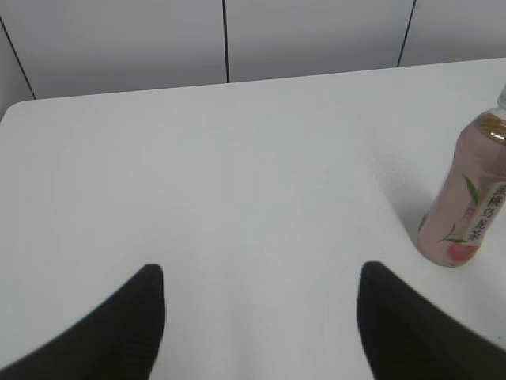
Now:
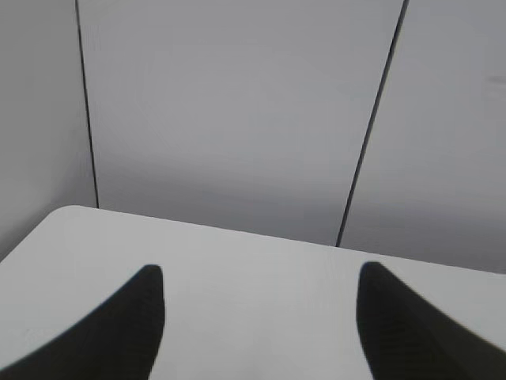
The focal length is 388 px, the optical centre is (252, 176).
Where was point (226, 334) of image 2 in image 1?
[166, 139]
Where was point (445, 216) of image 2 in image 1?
[297, 50]
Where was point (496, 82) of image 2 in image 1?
out of view
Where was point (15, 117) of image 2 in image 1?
out of view
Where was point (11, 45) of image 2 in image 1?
out of view
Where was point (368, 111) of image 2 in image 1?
out of view
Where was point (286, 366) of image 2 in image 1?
[205, 144]
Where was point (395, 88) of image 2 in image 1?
out of view
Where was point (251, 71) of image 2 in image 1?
out of view
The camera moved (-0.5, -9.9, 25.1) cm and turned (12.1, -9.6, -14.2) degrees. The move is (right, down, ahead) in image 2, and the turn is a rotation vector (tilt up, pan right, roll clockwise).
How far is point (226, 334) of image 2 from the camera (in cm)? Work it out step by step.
Same point in image 1: (166, 139)
Lens distortion: small
Corrected for the turn = (166, 139) rotated by (-12.1, 9.6, 14.2) degrees = (233, 209)
Parallax in y = 209 − 334 = -125 px
Pixels from centre = 209 − 176 = 33 px
Depth = (focal length × move down − pixels from centre × move ahead) ÷ parallax = (388 × (-9.9) − 33 × 25.1) ÷ (-125) = (-3841.2 − 828.3) ÷ (-125) = -4669.5 ÷ (-125) = 37.4 cm
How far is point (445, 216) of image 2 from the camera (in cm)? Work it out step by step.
Same point in image 1: (297, 50)
Lens distortion: small
Corrected for the turn = (297, 50) rotated by (-12.1, 9.6, 14.2) degrees = (381, 155)
Parallax in x = 381 − 445 = -64 px
Pixels from centre = 381 − 252 = 129 px
Depth = (focal length × move right − pixels from centre × move ahead) ÷ parallax = (388 × (-0.5) − 129 × 25.1) ÷ (-64) = (-194 − 3237.9) ÷ (-64) = -3431.9 ÷ (-64) = 53.6 cm
